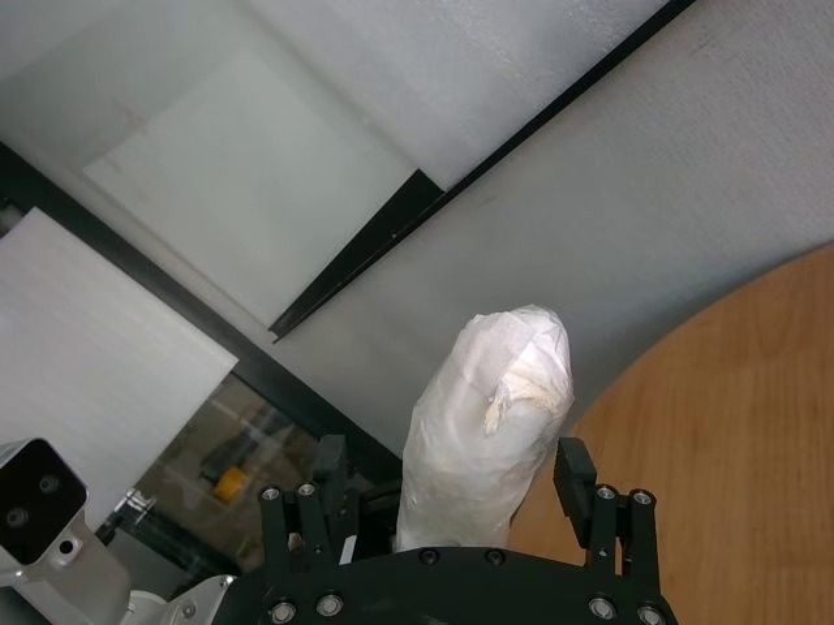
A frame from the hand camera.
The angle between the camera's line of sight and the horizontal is 11°.
